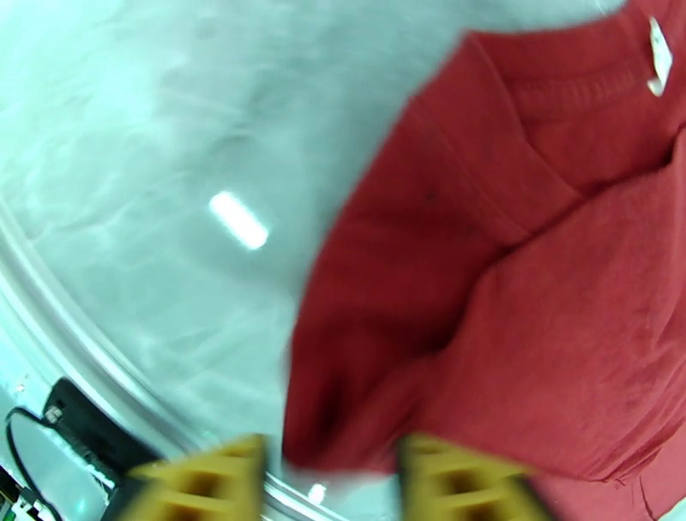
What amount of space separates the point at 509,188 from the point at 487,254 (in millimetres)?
20

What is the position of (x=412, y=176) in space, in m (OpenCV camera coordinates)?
(0.021, -0.024, 0.091)

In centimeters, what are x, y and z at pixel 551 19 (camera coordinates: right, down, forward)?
(6.6, -7.5, 7.0)

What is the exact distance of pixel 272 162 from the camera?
0.098 m

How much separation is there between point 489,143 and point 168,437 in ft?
0.622

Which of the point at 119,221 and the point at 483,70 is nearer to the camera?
the point at 483,70

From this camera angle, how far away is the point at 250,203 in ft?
0.339

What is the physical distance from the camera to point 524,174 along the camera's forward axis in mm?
87

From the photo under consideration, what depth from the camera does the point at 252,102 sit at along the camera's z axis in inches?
3.58

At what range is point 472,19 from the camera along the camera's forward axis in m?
0.075

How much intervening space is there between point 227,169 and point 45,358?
15.4cm

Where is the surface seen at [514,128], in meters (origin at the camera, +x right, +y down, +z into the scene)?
(0.049, -0.038, 0.083)

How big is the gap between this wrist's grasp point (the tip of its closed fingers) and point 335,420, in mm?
26

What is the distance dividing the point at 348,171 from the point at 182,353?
9.3 cm

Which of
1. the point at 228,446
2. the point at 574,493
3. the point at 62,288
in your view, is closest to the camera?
the point at 228,446

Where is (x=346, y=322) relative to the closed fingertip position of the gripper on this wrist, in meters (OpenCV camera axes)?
(0.002, -0.032, 0.017)

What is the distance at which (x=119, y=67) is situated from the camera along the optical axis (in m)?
0.087

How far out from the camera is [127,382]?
14.3 centimetres

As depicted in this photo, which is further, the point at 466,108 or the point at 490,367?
the point at 490,367

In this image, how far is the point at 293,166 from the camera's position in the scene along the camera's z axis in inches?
3.85

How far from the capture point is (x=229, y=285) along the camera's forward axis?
0.115 metres

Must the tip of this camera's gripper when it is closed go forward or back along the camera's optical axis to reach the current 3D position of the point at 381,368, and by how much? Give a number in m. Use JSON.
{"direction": "forward", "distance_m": 0.020}

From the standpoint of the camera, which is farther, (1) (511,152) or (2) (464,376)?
(2) (464,376)

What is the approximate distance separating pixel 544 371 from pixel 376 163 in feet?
0.314

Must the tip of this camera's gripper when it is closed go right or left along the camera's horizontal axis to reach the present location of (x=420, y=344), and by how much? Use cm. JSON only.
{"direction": "right", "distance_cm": 2.5}

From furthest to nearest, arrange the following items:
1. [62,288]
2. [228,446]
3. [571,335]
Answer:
[62,288]
[571,335]
[228,446]

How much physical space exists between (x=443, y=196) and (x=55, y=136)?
0.461 ft
